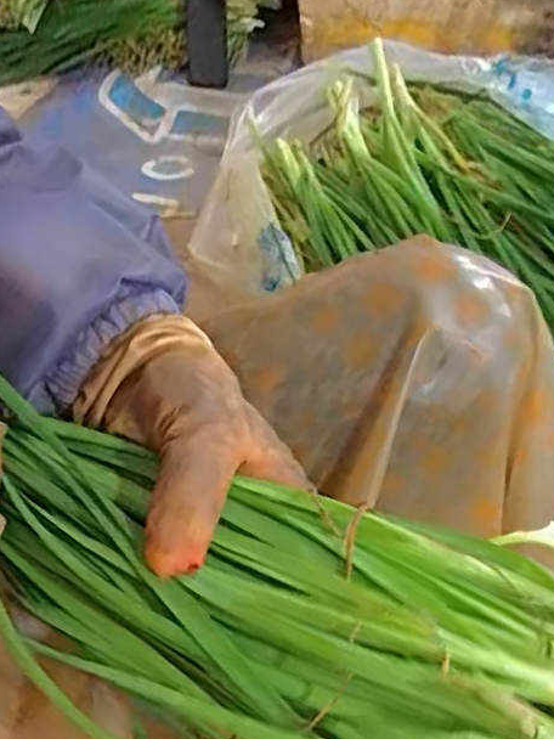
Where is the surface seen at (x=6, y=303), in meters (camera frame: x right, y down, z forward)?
(-0.109, -0.025, 0.304)

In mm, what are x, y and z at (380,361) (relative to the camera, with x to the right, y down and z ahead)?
(45, -2, 311)

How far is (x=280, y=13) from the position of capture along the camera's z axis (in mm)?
1443

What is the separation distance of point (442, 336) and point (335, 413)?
0.057 m

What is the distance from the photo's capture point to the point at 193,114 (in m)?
1.311

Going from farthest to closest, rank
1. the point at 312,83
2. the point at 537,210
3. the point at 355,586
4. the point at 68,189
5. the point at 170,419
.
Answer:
the point at 312,83 > the point at 537,210 > the point at 68,189 > the point at 170,419 > the point at 355,586

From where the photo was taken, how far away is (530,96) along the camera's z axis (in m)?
0.607

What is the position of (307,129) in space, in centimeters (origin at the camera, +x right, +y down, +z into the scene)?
(3.1, -22.2, 72.7)

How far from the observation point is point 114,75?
4.479 feet

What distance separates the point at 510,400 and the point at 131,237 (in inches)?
7.27

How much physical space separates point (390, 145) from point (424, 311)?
32.6 cm

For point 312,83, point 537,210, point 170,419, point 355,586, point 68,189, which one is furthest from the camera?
point 312,83

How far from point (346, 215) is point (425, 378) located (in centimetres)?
32.5

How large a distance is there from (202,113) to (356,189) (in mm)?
779

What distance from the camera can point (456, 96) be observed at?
2.264ft

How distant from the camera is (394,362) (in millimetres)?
308

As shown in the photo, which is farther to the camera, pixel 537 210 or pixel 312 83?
pixel 312 83

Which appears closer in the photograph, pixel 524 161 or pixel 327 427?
pixel 327 427

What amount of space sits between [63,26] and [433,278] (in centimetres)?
123.9

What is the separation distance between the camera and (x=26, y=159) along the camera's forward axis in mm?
342

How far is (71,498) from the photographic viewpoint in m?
0.273

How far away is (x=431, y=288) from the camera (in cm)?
31.9

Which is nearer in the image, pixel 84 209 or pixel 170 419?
pixel 170 419
